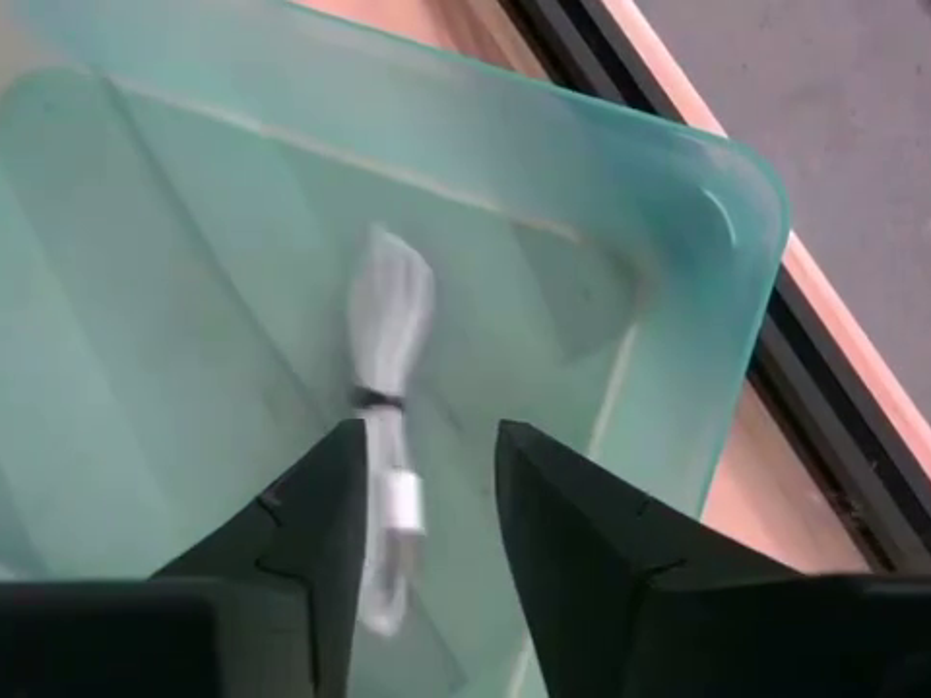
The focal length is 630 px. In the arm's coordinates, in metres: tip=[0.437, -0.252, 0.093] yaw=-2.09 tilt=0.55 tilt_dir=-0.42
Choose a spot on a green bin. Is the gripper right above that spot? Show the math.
Green bin: at (115, 253)
Going straight down, the gripper lands at: (433, 459)
Error right in the picture ≈ -0.110 m
Error up in the picture ≈ 0.069 m
Picture right, in the arm's axes = (cos(yaw), sin(yaw)) = (cos(-2.09), sin(-2.09)) = (-0.496, -0.868)
Picture up, in the arm's axes = (-sin(yaw), cos(yaw)) = (0.868, -0.496)
Move = error right × picture right + error up × picture up = -0.110 × (-0.496, -0.868) + 0.069 × (0.868, -0.496) = (0.114, 0.061) m
Target = tip + move = (0.437, -0.252) + (0.114, 0.061) = (0.551, -0.191) m
Length of the move = √(0.114² + 0.061²) = 0.129 m
Lined up (within 0.02 m)? 0.129 ≥ 0.02, so no
